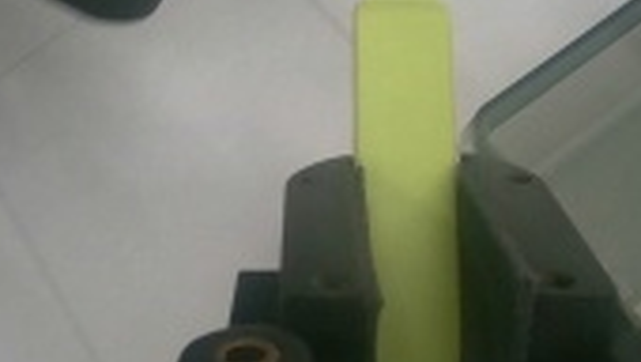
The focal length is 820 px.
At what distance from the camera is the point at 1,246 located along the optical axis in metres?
0.200

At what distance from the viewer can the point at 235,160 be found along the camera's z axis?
19.6 cm

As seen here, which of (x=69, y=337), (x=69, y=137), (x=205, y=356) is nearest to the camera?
(x=205, y=356)

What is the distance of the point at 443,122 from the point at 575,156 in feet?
0.308

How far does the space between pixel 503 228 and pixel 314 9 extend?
5.40 inches

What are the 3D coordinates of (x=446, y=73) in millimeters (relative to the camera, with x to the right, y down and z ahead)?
(15, -12, 95)

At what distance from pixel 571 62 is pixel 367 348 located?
89 millimetres

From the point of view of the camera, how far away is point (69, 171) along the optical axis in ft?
0.671

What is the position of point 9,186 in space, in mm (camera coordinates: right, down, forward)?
(-78, 1, 207)

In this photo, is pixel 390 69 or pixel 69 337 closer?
pixel 390 69

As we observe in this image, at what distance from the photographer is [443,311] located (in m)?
0.091

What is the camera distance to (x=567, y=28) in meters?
0.192

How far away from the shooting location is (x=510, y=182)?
92 millimetres

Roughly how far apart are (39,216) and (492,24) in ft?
0.391

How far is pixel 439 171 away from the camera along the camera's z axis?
0.092m

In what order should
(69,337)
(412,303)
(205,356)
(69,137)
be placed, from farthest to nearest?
(69,137), (69,337), (412,303), (205,356)

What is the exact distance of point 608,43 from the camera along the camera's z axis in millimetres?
143

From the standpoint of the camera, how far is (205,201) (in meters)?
0.194

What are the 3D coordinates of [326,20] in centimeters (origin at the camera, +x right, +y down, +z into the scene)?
(0.2, -4.0, 20.7)

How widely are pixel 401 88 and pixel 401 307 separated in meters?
0.025

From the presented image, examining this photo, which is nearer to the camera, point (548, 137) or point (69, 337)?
point (548, 137)

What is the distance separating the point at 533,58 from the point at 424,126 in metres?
0.107

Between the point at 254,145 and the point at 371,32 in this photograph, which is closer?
the point at 371,32
